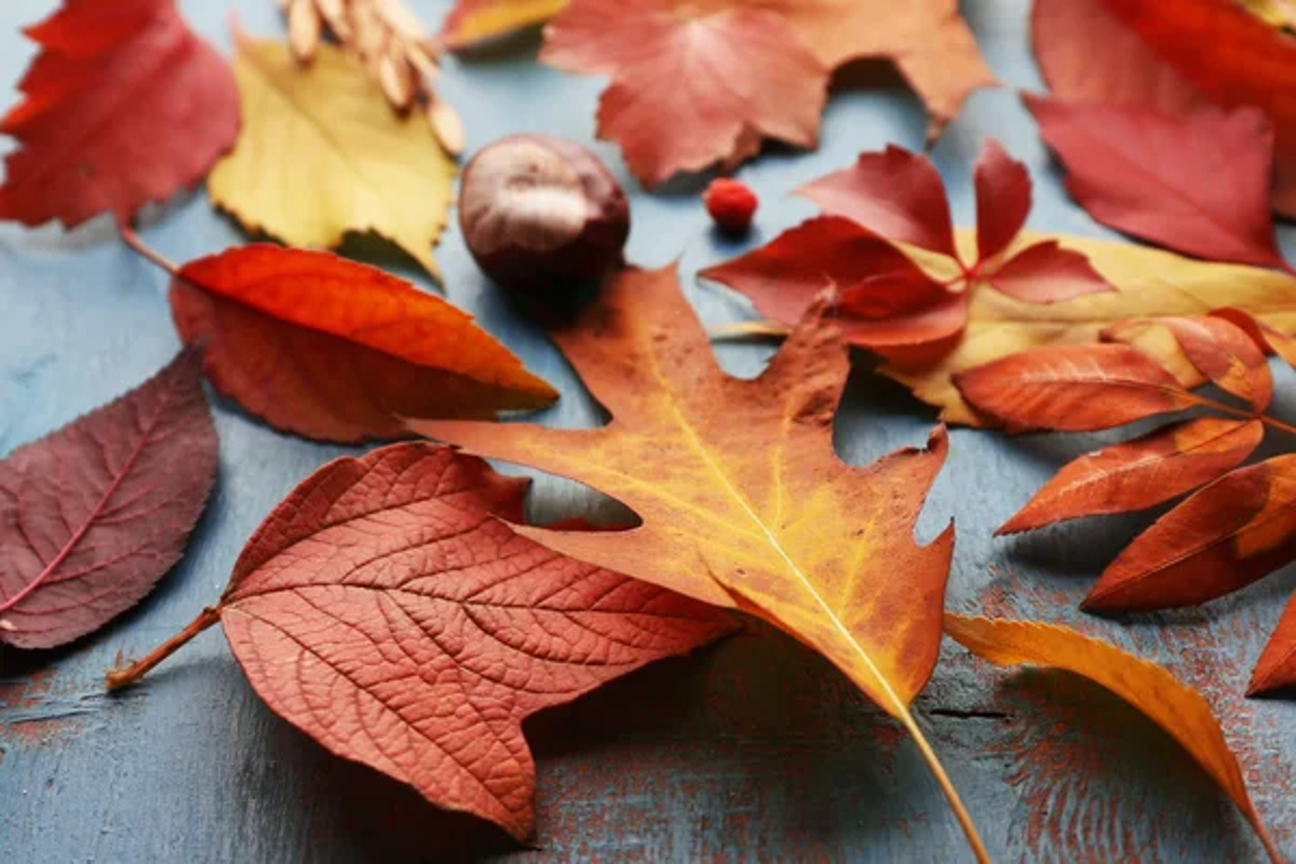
Question: Estimate the camera's range to the leaf stem at (160, 651). (in centimeters) Return JSON.
Answer: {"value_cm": 26.0}

Question: Compare the depth of the yellow leaf at (329, 156) and the maple leaf at (433, 625). Which is farther? Return JSON.
Answer: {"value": "yellow leaf"}

Question: Depth estimate for the brown chestnut at (543, 217), please. (in centimeters) Return JSON.
Answer: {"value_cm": 30.2}

Question: Looking at this photo, what's the depth of pixel (1065, 396) (centimeters)? Return JSON.
Answer: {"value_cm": 27.6}

Question: camera to pixel (1145, 398) distance pls
(in centimeters) Return JSON.
Answer: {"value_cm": 27.4}

Question: Say the depth of pixel (143, 500). (in centimeters) Return JSON.
Answer: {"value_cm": 27.8}

